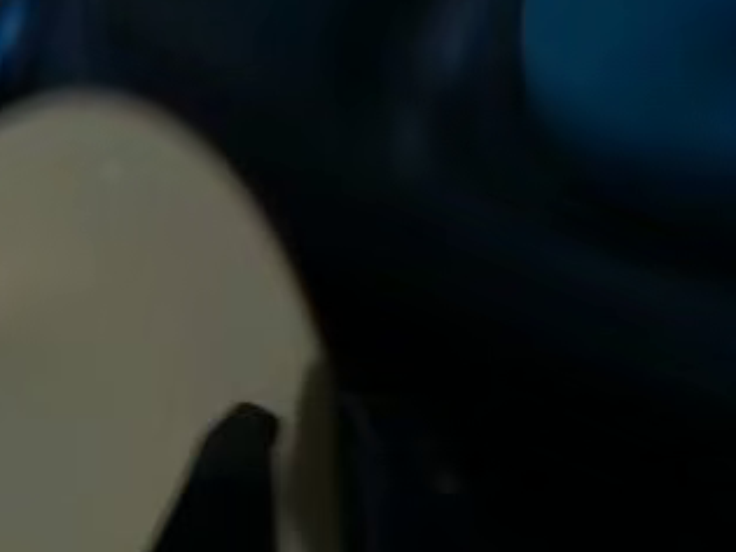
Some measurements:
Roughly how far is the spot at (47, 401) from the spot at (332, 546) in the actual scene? approximately 0.101 metres
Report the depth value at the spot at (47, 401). approximately 0.177 metres
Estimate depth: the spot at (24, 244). approximately 0.185 metres
